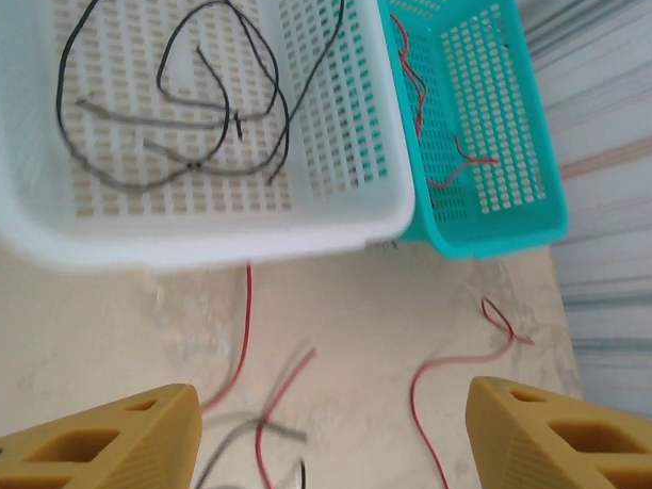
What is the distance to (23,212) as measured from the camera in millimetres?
171

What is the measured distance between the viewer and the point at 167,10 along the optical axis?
0.335 metres

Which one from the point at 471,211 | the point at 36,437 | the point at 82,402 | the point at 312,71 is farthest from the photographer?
the point at 471,211

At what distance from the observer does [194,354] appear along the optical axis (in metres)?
0.304

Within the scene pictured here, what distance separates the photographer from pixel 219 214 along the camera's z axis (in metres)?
0.330

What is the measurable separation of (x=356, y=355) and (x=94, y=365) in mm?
221

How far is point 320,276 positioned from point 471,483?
11.63 inches

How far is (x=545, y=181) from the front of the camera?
490mm

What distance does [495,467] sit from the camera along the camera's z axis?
7.9 cm

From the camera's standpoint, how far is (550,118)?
728mm

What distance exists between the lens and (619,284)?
0.657m

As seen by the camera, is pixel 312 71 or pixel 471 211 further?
pixel 471 211

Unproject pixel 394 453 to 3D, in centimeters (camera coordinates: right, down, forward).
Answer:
(6.6, 20.1, 39.8)

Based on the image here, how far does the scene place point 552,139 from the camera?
72.7 centimetres

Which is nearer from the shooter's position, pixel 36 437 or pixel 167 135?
pixel 36 437

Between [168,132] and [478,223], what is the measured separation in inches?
15.32

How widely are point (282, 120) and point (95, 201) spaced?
178mm

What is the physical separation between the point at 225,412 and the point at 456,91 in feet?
1.585

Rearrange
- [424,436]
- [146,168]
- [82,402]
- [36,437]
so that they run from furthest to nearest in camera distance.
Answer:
1. [424,436]
2. [146,168]
3. [82,402]
4. [36,437]

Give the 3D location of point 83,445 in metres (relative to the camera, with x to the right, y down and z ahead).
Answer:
(-0.043, 0.035, 0.072)

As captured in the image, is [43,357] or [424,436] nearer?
[43,357]

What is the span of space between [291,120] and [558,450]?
0.361m

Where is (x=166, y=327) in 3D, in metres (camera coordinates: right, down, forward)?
(-0.114, 0.059, 0.295)
